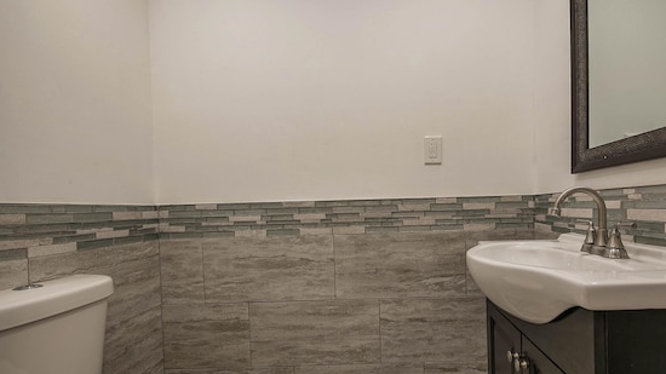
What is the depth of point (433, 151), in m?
1.641
